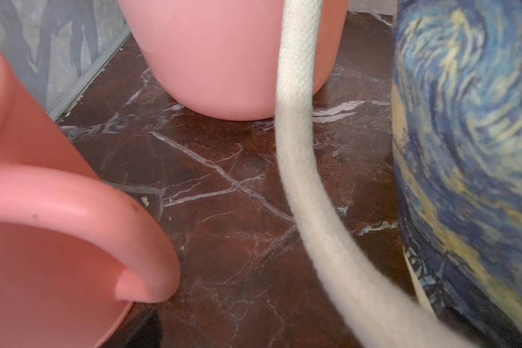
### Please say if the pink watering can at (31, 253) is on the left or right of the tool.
left

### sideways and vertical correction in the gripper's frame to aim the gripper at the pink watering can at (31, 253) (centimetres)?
left by 8.7 centimeters, then up by 2.1 centimeters

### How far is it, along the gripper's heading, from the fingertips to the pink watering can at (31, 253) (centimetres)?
0.8 centimeters

